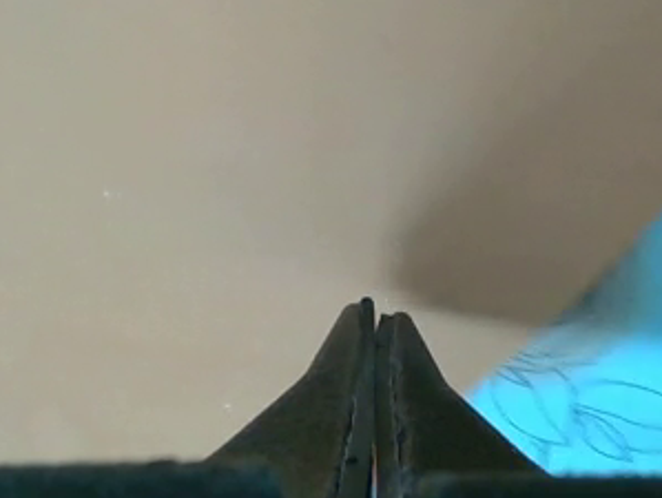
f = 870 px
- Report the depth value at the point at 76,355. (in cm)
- 20.5 cm.
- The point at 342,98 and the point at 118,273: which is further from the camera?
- The point at 118,273.
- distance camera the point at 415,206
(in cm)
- 15.0 cm.
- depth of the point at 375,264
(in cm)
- 15.9 cm.
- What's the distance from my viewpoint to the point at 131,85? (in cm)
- 16.4 cm.
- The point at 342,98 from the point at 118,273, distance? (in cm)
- 6.9 cm.
